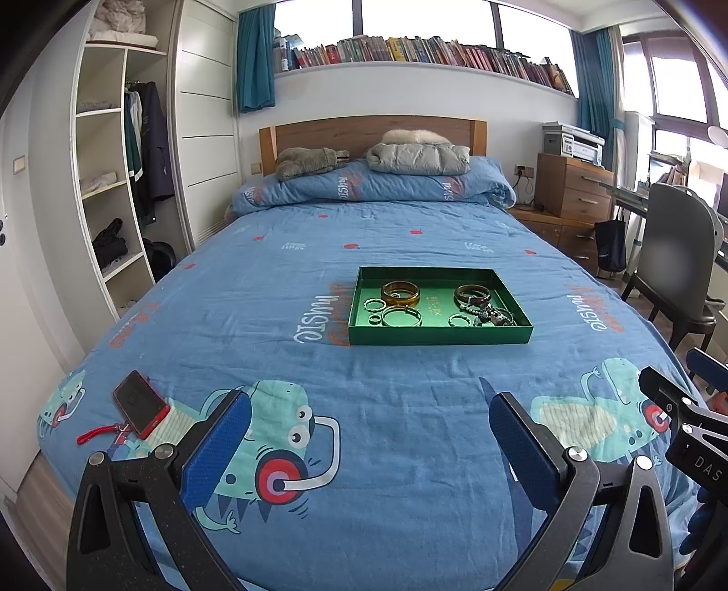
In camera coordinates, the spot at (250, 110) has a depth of 146.5 cm.
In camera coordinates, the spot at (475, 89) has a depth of 138.6 cm.
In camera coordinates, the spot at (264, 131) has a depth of 156.5 cm.
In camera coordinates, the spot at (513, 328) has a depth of 39.9 cm.
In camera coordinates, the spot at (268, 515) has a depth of 21.8 cm.
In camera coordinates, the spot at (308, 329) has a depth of 46.4 cm.
